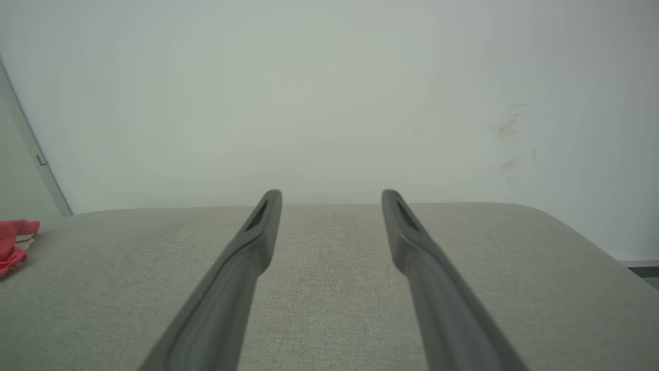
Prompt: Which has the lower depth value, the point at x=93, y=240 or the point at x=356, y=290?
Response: The point at x=356, y=290.

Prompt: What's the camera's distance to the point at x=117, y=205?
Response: Around 83.0 centimeters.

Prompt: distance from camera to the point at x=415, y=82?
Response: Around 58.5 centimeters.

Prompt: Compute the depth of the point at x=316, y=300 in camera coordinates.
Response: Around 28.5 centimeters.

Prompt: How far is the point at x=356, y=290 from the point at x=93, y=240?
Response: Around 48.8 centimeters.

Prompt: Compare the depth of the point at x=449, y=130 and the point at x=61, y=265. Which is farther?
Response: The point at x=449, y=130.

